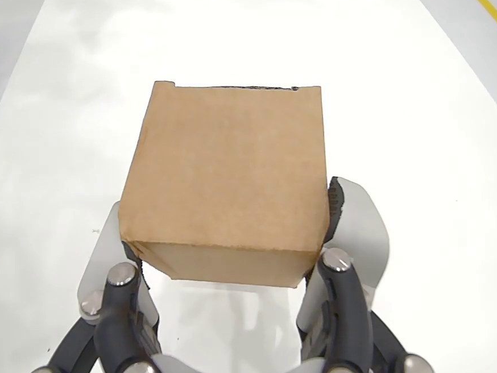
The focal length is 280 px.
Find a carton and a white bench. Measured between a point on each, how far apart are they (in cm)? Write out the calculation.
Carton: pixel (226, 177), depth ≈ 10.7 cm
White bench: pixel (433, 137), depth ≈ 29.1 cm
Gap across the image ≈ 22.5 cm
Depth gap = 29.1 − 10.7 = 18.4 cm
Straight-line distance = √(gap across the image² + depth gap²) = √(22.5² + 18.4²) = 29.1 cm
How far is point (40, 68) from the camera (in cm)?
32.5
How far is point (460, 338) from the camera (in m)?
0.201
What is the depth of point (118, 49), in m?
0.343
